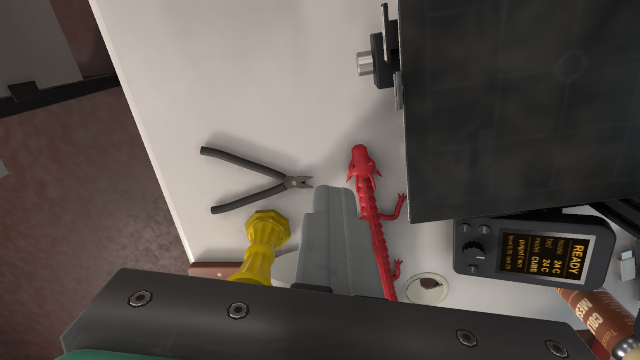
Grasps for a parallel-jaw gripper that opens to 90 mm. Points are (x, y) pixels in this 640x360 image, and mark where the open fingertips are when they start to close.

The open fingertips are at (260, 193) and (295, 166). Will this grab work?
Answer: No

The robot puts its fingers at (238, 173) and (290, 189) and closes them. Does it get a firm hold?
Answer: No

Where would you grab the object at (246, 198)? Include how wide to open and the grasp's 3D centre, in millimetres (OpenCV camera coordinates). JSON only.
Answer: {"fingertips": [[264, 156], [264, 204]], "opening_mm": 66, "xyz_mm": [-68, 2, 390]}

